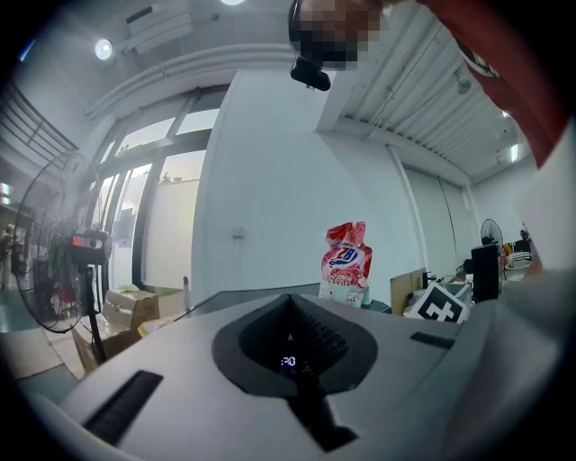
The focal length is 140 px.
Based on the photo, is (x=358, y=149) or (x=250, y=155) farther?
(x=358, y=149)

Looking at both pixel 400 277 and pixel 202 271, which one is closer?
pixel 202 271

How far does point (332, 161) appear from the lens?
1.356 m

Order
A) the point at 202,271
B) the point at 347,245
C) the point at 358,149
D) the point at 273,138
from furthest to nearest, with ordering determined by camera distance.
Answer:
1. the point at 358,149
2. the point at 273,138
3. the point at 202,271
4. the point at 347,245

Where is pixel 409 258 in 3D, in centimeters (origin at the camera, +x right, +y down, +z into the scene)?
(143.3, 35.1, 126.4)

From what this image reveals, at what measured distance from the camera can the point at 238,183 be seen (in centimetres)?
114.6

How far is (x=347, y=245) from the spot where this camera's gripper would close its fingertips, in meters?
0.368

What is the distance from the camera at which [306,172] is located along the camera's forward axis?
1.266 meters

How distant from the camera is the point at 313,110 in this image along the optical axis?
4.576 feet

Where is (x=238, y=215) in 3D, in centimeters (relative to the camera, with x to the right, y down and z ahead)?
(-40.0, -11.0, 107.7)

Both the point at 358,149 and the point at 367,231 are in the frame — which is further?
the point at 358,149

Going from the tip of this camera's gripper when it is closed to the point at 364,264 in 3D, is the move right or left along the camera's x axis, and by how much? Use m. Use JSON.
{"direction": "right", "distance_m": 0.218}

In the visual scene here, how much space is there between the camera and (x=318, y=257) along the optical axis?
1089mm

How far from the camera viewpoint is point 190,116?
1722 millimetres

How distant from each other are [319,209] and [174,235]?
1.585m

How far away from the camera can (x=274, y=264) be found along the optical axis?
3.371 feet

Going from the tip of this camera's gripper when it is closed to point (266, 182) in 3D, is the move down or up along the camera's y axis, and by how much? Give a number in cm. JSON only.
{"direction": "up", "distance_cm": 47.5}

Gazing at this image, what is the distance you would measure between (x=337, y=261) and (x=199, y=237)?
104.2cm

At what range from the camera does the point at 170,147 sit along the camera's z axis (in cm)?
148.6

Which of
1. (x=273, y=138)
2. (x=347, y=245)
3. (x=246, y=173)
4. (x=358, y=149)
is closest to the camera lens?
(x=347, y=245)

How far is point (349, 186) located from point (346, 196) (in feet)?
0.458

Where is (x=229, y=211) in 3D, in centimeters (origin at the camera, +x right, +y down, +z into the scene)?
(-48.0, -14.9, 107.7)

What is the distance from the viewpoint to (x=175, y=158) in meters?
1.524

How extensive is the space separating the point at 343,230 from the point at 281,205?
762 mm

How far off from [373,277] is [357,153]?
145.2 cm

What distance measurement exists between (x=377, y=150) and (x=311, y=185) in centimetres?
130.7

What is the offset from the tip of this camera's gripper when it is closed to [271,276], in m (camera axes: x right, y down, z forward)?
(-0.133, 0.313, 0.892)
